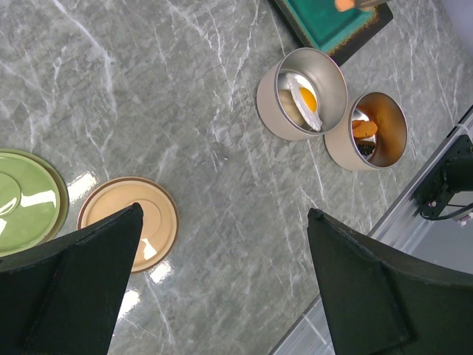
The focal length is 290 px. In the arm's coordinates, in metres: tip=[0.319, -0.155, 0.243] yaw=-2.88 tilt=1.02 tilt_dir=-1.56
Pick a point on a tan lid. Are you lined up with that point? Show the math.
Tan lid: at (120, 192)
Spot straight below the gripper: (164, 209)
Offset right in the image ≈ -0.050 m
Offset up in the image ≈ 0.018 m
Image right, in the arm's axes = (cos(yaw), sin(yaw)) = (cos(-2.88), sin(-2.88)) = (-0.966, -0.259)
Image up, in the arm's axes = (-sin(yaw), cos(yaw)) = (0.259, -0.966)
Move = offset right × image right + offset up × image up = -0.050 × (-0.966, -0.259) + 0.018 × (0.259, -0.966) = (0.053, -0.004) m
Goal = tip + move = (0.319, -0.155) + (0.053, -0.004) = (0.372, -0.159) m
Distance to move = √(0.053² + (-0.004)²) = 0.053 m
Lined up (within 0.02 m)? 0.053 ≥ 0.02, so no
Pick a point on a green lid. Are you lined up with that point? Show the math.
Green lid: at (30, 201)
Spot straight below the gripper: (164, 209)
Offset right in the image ≈ -0.139 m
Offset up in the image ≈ 0.006 m
Image right, in the arm's axes = (cos(yaw), sin(yaw)) = (cos(-2.88), sin(-2.88)) = (-0.966, -0.259)
Image up, in the arm's axes = (-sin(yaw), cos(yaw)) = (0.259, -0.966)
Move = offset right × image right + offset up × image up = -0.139 × (-0.966, -0.259) + 0.006 × (0.259, -0.966) = (0.136, 0.030) m
Goal = tip + move = (0.319, -0.155) + (0.136, 0.030) = (0.455, -0.125) m
Distance to move = √(0.136² + 0.030²) = 0.139 m
Lined up (within 0.02 m)? 0.139 ≥ 0.02, so no
